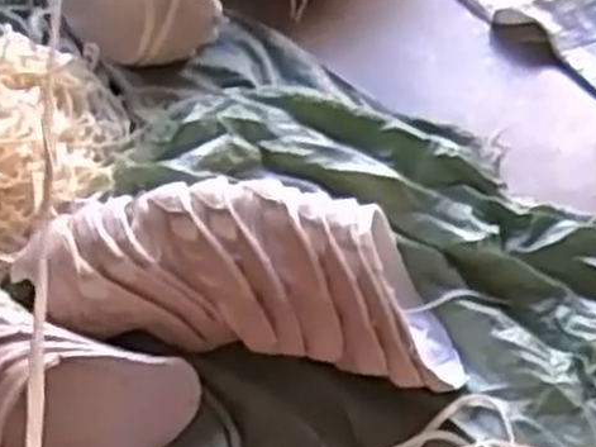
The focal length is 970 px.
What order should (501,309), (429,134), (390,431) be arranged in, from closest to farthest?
1. (390,431)
2. (501,309)
3. (429,134)

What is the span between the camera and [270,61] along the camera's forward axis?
54.09 inches

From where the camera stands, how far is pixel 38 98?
4.038ft

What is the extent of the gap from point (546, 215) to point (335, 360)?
0.34 meters

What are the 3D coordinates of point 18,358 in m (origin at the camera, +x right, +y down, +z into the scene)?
(-0.257, 0.125, 0.895)

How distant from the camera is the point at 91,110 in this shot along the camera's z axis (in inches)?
50.83

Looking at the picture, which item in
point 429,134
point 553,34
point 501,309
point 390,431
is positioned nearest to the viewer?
point 390,431

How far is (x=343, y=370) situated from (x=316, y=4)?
2.270 feet

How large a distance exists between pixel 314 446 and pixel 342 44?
70.0cm

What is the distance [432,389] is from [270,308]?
19.1 cm

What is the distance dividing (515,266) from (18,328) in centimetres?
54.3

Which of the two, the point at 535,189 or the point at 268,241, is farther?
the point at 535,189

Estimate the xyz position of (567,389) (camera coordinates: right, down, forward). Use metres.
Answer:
(0.282, 0.173, 1.002)

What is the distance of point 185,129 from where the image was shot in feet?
3.94

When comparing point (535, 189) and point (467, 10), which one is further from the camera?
point (467, 10)

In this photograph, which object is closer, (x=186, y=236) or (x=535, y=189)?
(x=186, y=236)

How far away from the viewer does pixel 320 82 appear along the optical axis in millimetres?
1330

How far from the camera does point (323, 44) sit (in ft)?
4.82

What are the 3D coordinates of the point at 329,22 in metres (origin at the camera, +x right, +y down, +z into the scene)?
(0.049, -0.310, 1.491)

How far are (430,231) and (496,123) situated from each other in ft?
0.96

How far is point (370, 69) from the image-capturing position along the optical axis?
1.43 meters

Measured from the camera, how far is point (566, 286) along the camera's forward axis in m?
1.10

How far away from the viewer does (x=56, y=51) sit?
1.30 m
